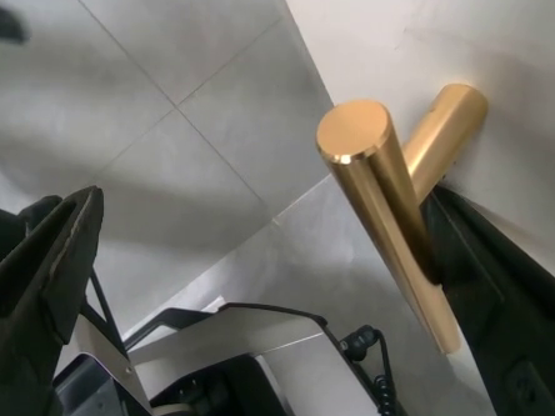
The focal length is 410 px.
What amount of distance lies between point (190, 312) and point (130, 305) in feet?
1.08

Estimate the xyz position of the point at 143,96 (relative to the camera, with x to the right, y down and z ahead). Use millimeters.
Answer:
(-205, -169, 603)

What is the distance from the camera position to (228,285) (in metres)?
0.96

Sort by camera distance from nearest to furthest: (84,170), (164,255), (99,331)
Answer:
(99,331) < (84,170) < (164,255)

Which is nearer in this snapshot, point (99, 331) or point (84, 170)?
point (99, 331)

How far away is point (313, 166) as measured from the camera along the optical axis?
882 mm

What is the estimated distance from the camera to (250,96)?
69.4 cm

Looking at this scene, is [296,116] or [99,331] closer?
[99,331]

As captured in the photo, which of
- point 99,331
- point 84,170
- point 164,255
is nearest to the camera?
point 99,331

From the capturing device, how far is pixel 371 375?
55.5 cm

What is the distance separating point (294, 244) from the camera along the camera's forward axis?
0.91m

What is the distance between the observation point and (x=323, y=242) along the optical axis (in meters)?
0.88

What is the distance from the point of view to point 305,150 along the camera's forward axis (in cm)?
84.0

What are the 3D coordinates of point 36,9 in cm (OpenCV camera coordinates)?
(-29.4, -24.4, 46.7)

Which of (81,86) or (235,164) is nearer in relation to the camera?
(81,86)

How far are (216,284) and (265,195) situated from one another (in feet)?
0.84

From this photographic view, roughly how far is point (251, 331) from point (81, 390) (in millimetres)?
257

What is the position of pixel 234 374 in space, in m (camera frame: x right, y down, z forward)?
(-0.063, 0.239, 0.583)

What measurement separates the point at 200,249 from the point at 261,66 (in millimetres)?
437

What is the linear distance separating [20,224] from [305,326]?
1.308 ft

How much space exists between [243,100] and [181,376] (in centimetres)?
45.3

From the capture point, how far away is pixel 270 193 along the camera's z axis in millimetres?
886

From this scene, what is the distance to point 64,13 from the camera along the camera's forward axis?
1.577ft
